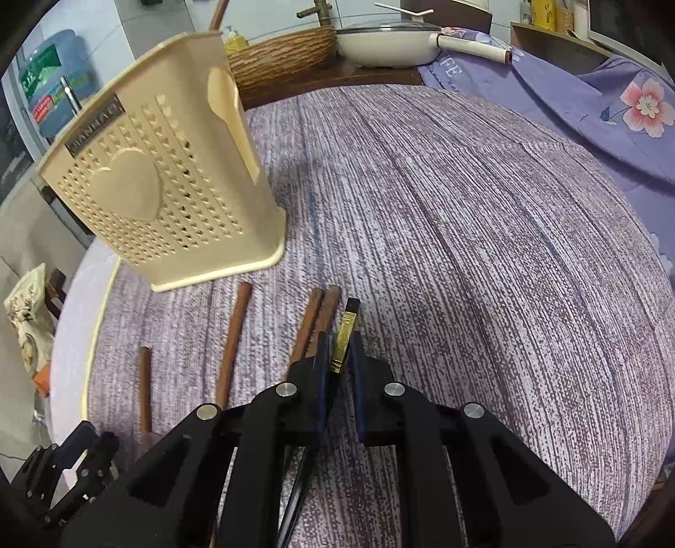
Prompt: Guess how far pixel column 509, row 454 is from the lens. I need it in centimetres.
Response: 4.3 centimetres

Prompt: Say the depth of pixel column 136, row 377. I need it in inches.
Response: 5.7 inches

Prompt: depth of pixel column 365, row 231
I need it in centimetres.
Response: 18.0 centimetres

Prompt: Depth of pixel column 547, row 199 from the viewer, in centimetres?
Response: 16.5 centimetres

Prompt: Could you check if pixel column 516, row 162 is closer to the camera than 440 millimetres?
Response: yes

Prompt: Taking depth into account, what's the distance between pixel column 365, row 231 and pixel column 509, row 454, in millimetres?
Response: 158 millimetres

